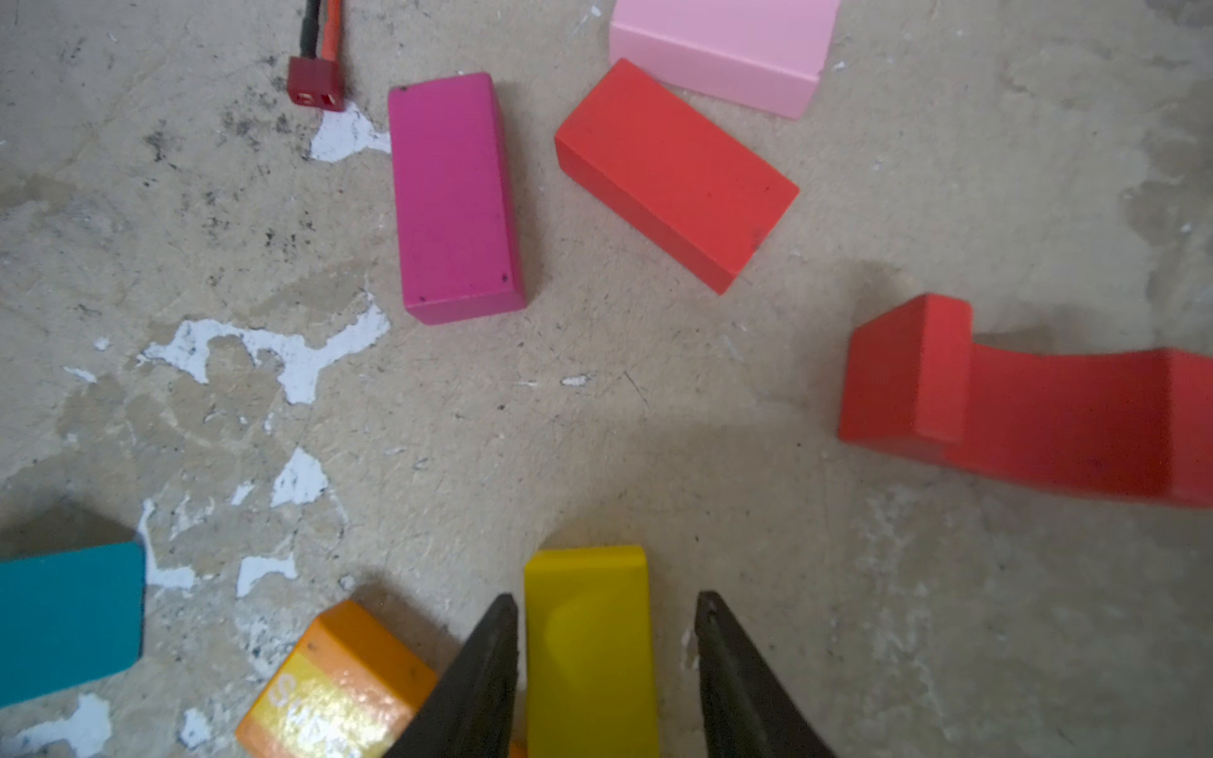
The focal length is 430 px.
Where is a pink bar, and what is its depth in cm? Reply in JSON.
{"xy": [461, 272], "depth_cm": 10.8}
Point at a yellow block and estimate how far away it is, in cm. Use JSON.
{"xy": [591, 685], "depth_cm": 9.0}
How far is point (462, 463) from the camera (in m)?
0.115
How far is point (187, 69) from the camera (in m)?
0.135
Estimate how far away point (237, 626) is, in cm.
11.0
